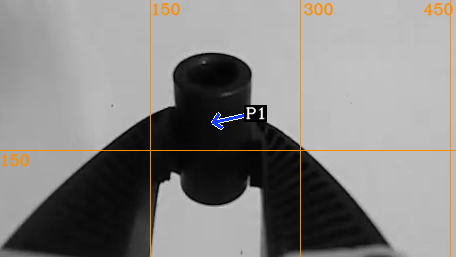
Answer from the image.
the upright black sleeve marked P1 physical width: 24 mm
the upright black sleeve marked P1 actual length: 44 mm
